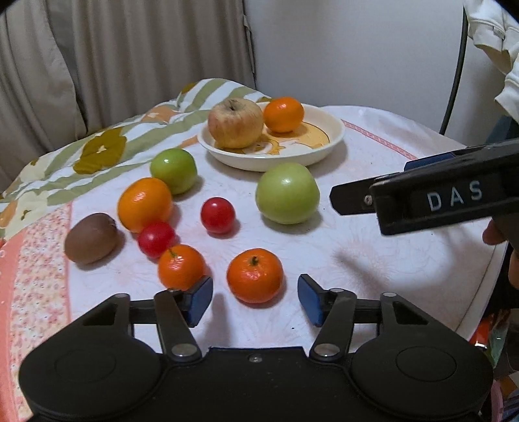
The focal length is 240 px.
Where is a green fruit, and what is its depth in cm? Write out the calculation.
Position in the image: (287, 191)
Edge pixels: (258, 209), (315, 181)
Apparent span = √((315 − 258)² + (209 − 181)²) = 64 px
True span ≈ 5.3 cm
Depth = focal length × true span / apparent span = 240 × 5.3 / 64 = 19.9 cm
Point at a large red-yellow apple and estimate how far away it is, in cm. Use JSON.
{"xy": [235, 122], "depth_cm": 27.1}
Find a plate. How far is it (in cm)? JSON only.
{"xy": [321, 130], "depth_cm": 33.7}
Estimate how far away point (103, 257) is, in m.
0.21
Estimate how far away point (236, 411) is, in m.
0.04
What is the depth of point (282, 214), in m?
0.20
